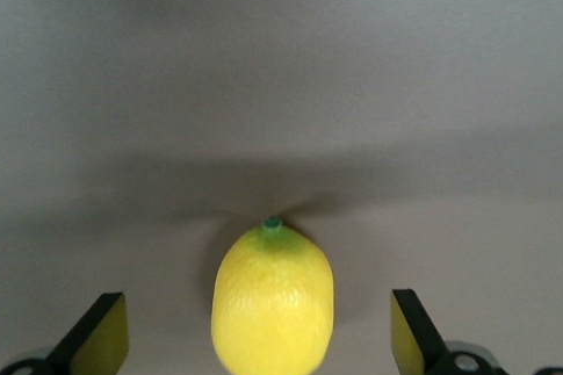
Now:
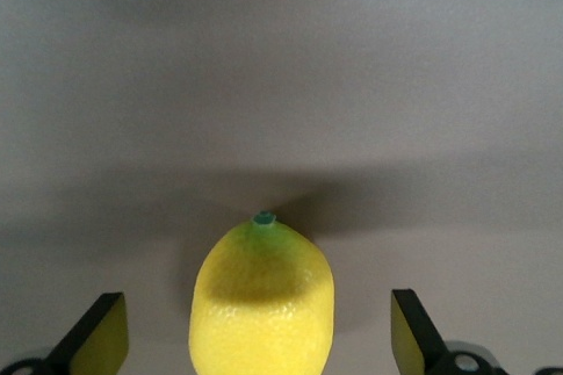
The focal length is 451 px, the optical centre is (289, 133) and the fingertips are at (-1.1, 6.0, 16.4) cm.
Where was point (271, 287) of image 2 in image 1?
[280, 281]
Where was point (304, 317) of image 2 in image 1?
[308, 305]
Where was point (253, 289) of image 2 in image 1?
[265, 283]
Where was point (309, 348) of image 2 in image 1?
[313, 332]
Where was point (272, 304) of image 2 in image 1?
[281, 295]
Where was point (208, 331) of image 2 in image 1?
[228, 319]
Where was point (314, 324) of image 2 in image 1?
[316, 311]
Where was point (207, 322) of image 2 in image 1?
[227, 311]
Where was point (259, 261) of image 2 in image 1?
[269, 260]
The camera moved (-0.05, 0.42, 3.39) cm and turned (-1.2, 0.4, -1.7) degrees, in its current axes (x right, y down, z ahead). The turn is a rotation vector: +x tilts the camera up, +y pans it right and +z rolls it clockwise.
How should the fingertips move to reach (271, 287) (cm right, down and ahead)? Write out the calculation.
Same point in image 1: (280, 281)
Lens distortion: small
Corrected for the turn = (280, 281) rotated by (1.2, -0.4, 1.7) degrees = (273, 270)
Disparity in y = 270 - 287 = -17 px
Pixels from centre = 270 - 133 = 137 px
Depth = (focal length × move down - pixels from centre × move ahead) / disparity = (451 × 0.42 - 137 × 3.39) / (-17) = (189.42 - 464.43) / (-17) = -275.01 / (-17) = 16.2 cm
Right of the camera = (x - centre x) × depth / focal length = (271 - 289) × 16.2 / 451 = -0.6 cm
Down from the camera = (y - centre y) × depth / focal length = (287 - 133) × 16.2 / 451 = 5.5 cm
Offset = (right, down, depth) - fingertips = (-0.6, 5.5, 16.2) - (-1.1, 6.0, 16.4) = (0.5, -0.5, -0.2) cm
Is that point where the fingertips would close? yes
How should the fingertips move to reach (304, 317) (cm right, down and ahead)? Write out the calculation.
Same point in image 1: (308, 305)
Lens distortion: small
Corrected for the turn = (308, 305) rotated by (1.2, -0.4, 1.7) degrees = (300, 295)
Disparity in y = 295 - 317 = -22 px
Pixels from centre = 295 - 133 = 162 px
Depth = (focal length × move down - pixels from centre × move ahead) / disparity = (451 × 0.42 - 162 × 3.39) / (-22) = (189.42 - 549.18) / (-22) = -359.76 / (-22) = 16.4 cm
Right of the camera = (x - centre x) × depth / focal length = (304 - 289) × 16.4 / 451 = 0.5 cm
Down from the camera = (y - centre y) × depth / focal length = (317 - 133) × 16.4 / 451 = 6.7 cm
Offset = (right, down, depth) - fingertips = (0.5, 6.7, 16.4) - (-1.1, 6.0, 16.4) = (1.6, 0.7, 0.0) cm
Is that point where the fingertips would close? yes
